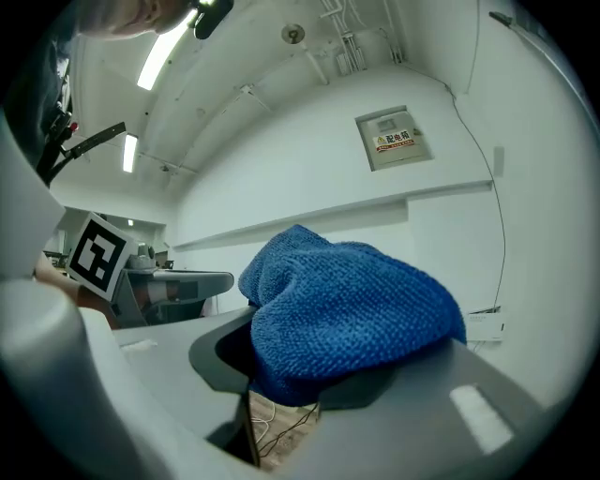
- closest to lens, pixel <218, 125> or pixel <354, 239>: Pixel <354, 239>.
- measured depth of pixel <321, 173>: 112.2 cm.
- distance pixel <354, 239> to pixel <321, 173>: 60.9 cm.
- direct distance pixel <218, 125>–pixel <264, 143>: 114.3 cm.
